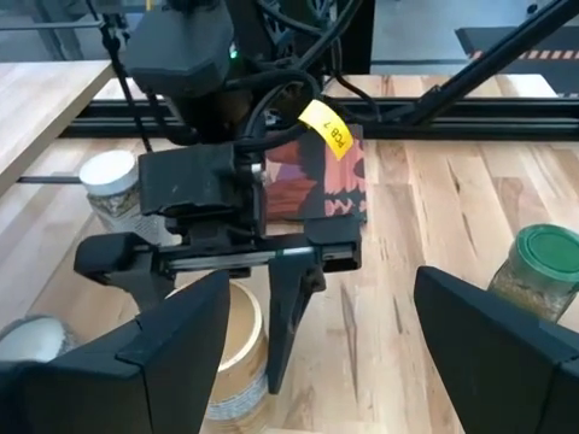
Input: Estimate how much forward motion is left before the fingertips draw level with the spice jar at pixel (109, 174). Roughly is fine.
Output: 201 millimetres
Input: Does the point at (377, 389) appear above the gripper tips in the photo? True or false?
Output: False
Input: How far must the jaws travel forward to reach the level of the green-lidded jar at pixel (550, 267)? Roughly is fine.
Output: 101 millimetres
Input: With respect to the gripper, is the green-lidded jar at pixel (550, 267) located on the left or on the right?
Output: Right
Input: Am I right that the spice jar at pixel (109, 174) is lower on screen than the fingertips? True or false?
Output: False
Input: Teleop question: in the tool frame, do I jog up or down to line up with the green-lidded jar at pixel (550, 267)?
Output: Down
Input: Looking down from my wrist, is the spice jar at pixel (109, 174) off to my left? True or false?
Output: True
